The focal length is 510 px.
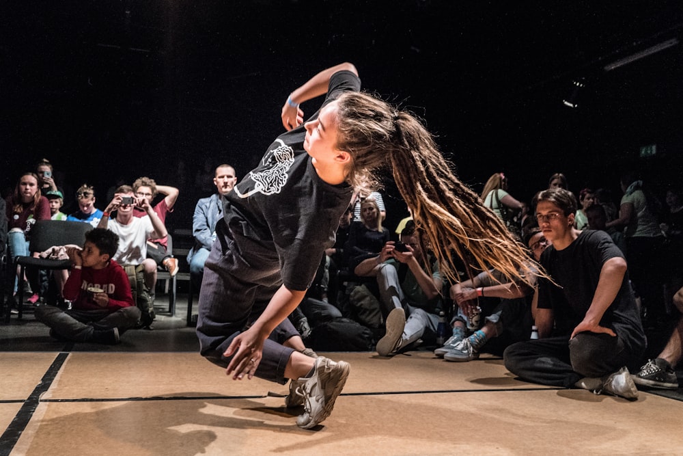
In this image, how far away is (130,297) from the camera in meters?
3.54

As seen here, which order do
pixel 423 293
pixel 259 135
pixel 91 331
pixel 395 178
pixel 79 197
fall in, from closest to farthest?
pixel 395 178 < pixel 91 331 < pixel 423 293 < pixel 79 197 < pixel 259 135

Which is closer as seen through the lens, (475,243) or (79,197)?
(475,243)

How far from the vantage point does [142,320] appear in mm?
3965

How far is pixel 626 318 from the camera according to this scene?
8.00 feet

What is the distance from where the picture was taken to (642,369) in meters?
2.57

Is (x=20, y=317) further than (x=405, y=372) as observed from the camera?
Yes

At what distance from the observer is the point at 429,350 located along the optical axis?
3.60m

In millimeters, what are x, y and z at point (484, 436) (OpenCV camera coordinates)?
(464, 675, 1664)

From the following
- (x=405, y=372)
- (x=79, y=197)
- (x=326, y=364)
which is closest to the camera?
(x=326, y=364)

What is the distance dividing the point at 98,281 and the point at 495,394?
104 inches

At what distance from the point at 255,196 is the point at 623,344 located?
1.86m

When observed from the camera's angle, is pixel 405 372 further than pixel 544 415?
Yes

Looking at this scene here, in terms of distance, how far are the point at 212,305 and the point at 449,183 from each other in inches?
34.0

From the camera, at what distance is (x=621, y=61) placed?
677 cm

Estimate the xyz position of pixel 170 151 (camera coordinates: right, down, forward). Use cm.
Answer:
(-232, -104, 695)

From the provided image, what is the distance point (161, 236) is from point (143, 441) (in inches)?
121

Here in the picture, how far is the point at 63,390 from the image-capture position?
1.99 metres

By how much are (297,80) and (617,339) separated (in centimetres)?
561

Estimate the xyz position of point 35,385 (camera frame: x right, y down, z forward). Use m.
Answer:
(-1.21, 0.62, 2.03)

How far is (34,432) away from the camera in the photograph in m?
1.48

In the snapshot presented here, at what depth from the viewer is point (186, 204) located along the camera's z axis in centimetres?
695

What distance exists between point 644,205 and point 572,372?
319 cm
